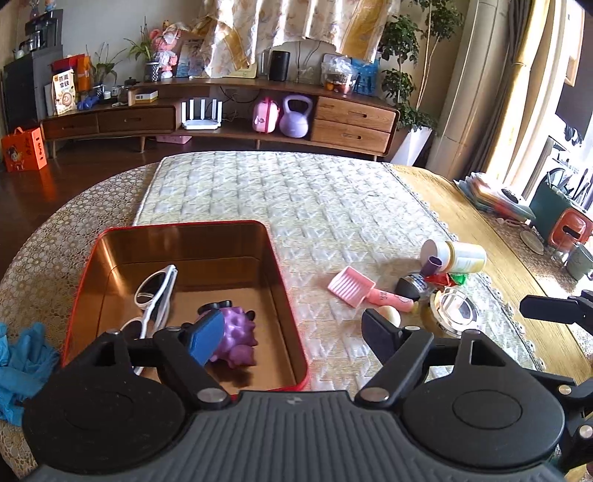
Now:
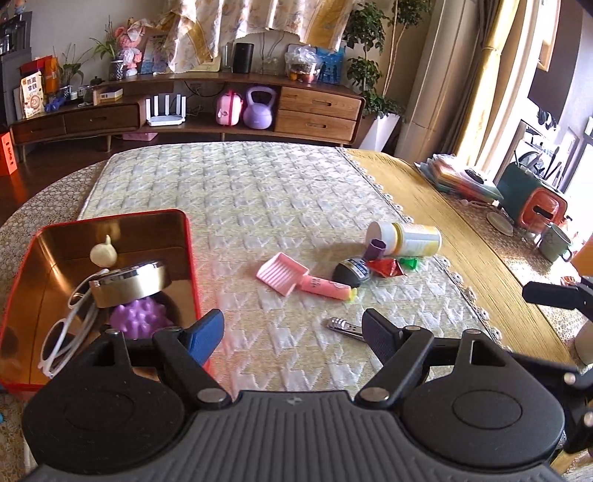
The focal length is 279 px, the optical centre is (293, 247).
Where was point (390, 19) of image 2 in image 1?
[423, 32]
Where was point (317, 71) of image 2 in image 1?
[353, 82]
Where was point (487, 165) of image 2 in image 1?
[515, 180]
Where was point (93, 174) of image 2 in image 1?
[144, 176]
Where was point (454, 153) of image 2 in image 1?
[485, 168]
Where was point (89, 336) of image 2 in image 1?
hidden
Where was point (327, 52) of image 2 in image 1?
[362, 63]
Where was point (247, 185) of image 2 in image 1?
[306, 198]
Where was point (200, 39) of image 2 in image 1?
[236, 45]
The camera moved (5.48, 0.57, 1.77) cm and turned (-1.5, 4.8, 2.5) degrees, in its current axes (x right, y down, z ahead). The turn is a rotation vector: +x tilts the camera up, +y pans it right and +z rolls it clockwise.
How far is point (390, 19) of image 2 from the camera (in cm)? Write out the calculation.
Match in image 1: (423, 32)
Lens distortion: too large to triangulate
Depth by eye ≈ 123.9 cm
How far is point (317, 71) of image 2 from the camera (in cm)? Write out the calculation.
Match in image 1: (353, 82)
Lens distortion: too large to triangulate
Depth by eye ≈ 150.7 cm
